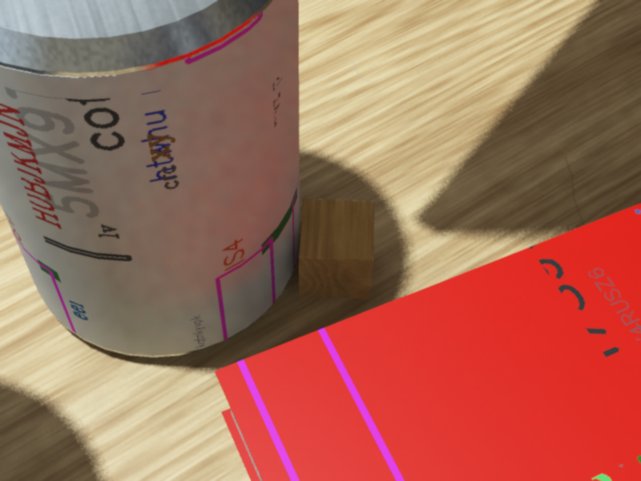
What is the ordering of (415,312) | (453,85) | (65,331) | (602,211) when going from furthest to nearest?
1. (453,85)
2. (602,211)
3. (65,331)
4. (415,312)

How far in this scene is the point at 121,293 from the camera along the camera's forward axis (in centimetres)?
22.1

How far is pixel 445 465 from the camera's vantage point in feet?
0.690

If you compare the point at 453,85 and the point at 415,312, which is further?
the point at 453,85

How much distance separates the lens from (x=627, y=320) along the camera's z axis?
0.761 ft

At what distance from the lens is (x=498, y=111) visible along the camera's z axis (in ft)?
0.990

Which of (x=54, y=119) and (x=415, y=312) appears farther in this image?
(x=415, y=312)

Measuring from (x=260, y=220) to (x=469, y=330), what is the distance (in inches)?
2.23

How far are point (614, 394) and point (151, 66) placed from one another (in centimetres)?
13.0

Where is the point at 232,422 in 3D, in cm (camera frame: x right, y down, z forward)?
(-2.2, 4.5, 23.9)

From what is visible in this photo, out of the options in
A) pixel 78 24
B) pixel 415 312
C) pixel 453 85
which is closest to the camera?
pixel 78 24

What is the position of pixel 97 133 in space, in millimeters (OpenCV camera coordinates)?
(-41, -19, 175)

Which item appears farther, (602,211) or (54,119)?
(602,211)

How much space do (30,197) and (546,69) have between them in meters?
0.182

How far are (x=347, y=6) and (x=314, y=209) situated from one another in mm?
103

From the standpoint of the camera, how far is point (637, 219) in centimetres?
24.9

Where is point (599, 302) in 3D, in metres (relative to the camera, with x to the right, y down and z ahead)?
(0.068, 0.015, 0.235)

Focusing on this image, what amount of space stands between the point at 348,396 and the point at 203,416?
1.68 inches

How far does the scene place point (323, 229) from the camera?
0.251 meters

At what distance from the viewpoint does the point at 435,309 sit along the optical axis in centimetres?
23.3

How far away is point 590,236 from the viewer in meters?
0.246

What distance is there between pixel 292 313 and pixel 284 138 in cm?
6.4

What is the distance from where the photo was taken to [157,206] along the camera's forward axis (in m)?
0.195
